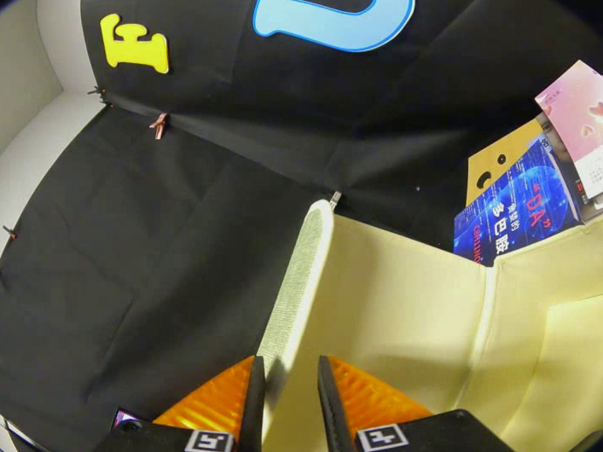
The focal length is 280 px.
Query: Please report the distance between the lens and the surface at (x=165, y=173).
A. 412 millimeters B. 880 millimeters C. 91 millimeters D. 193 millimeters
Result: B
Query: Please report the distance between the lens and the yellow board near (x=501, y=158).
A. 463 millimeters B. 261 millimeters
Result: A
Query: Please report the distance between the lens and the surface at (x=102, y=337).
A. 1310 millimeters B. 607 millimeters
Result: B
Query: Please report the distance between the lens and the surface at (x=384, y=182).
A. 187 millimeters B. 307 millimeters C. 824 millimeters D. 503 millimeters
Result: C
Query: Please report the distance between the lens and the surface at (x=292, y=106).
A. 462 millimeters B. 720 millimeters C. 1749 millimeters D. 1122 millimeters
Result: B
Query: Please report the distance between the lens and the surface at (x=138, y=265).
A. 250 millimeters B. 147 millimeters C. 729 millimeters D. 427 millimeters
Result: C
